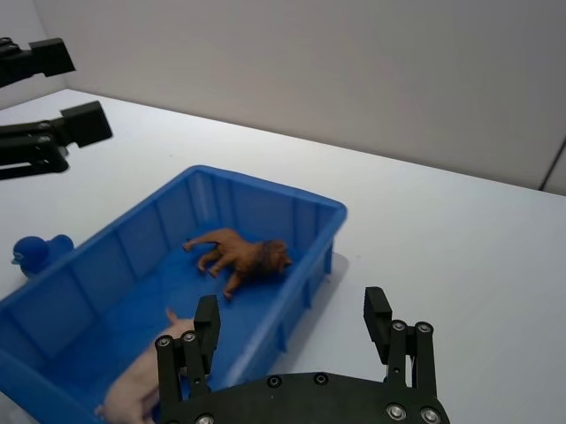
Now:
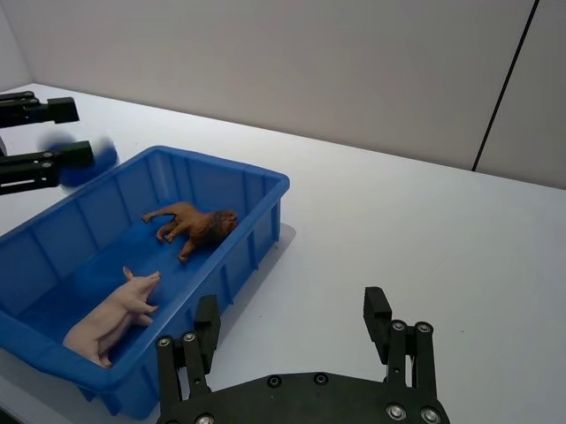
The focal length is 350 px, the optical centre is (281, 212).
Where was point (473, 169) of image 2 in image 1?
[541, 188]
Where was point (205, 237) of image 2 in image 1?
[253, 271]
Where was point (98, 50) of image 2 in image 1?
[133, 56]
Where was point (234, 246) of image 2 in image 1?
[293, 294]
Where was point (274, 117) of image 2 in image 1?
[316, 128]
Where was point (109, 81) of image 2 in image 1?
[143, 88]
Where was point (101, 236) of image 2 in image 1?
[140, 266]
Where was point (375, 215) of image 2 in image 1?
[436, 243]
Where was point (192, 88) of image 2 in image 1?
[229, 96]
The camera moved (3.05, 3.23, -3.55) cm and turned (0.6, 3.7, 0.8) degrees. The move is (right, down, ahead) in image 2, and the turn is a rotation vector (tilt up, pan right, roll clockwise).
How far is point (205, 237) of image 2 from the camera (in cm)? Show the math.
Same point in image 1: (253, 271)
Lens distortion: small
Without the rotation = (253, 271) rotated by (-0.6, -3.7, -0.8) degrees = (231, 276)
Disparity in y = 276 - 237 = 39 px
Pixels from centre = 276 - 212 = 64 px
Depth = (focal length × move down - pixels from centre × move ahead) / disparity = (350 × 3.23 - 64 × (-3.55)) / 39 = (1130.5 - (-227.2)) / 39 = 1357.7 / 39 = 34.8 cm
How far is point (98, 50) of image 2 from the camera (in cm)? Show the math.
Same point in image 1: (133, 56)
Lens distortion: small
Without the rotation = (133, 56) rotated by (-0.6, -3.7, -0.8) degrees = (104, 58)
Disparity in y = 58 - 50 = 8 px, too small to triangulate
Depth ≈ 68.7 cm
